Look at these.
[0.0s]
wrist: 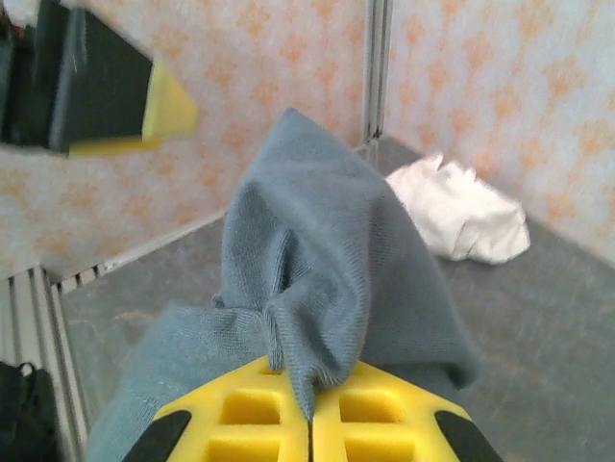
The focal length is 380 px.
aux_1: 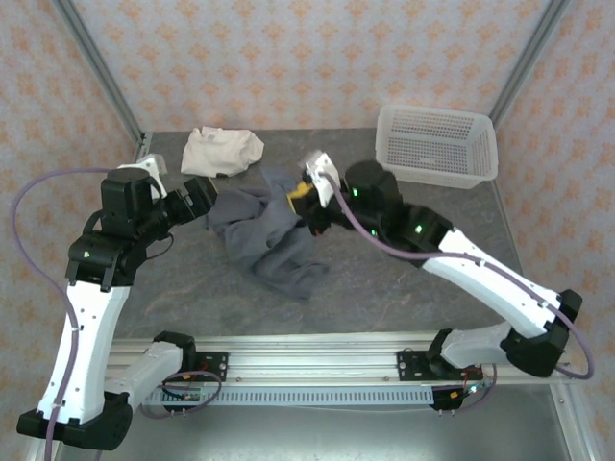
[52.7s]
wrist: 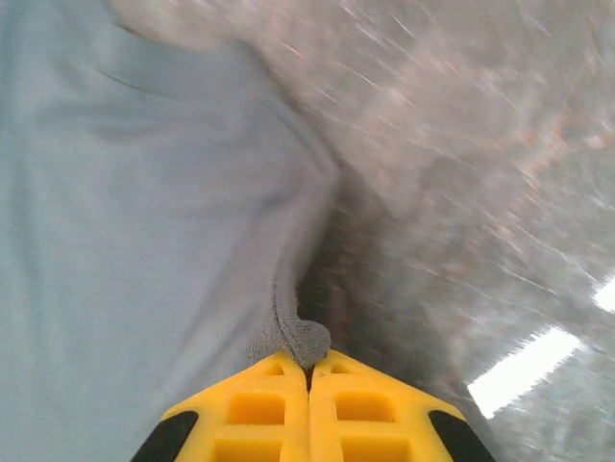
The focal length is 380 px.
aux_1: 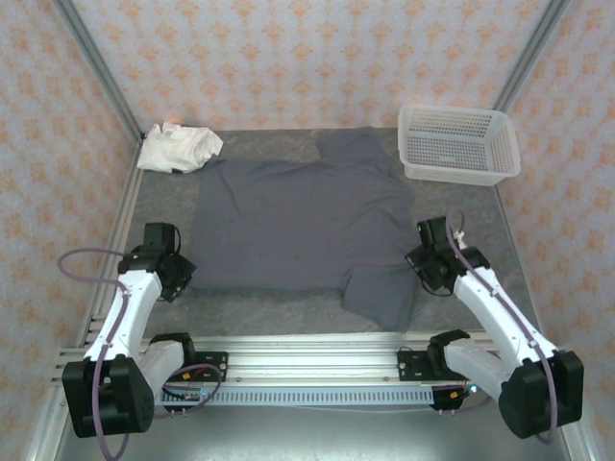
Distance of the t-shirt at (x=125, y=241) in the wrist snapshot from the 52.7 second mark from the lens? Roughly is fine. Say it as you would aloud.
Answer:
Two hundred nineteen millimetres
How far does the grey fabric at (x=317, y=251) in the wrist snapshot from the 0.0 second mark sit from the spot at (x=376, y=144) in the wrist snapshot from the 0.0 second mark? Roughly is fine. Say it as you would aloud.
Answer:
Seven hundred seventy-six millimetres
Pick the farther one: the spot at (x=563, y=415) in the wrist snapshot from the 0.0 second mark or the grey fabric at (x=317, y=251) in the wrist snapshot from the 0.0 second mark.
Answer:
The spot at (x=563, y=415) in the wrist snapshot from the 0.0 second mark
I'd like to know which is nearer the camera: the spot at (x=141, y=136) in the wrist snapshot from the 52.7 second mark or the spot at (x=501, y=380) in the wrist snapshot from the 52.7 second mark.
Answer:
The spot at (x=501, y=380) in the wrist snapshot from the 52.7 second mark
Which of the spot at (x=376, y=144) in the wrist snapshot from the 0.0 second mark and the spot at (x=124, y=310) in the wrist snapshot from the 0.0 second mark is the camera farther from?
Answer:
The spot at (x=376, y=144) in the wrist snapshot from the 0.0 second mark
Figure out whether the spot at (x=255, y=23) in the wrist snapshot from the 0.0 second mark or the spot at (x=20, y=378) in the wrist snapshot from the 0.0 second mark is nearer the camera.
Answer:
The spot at (x=20, y=378) in the wrist snapshot from the 0.0 second mark
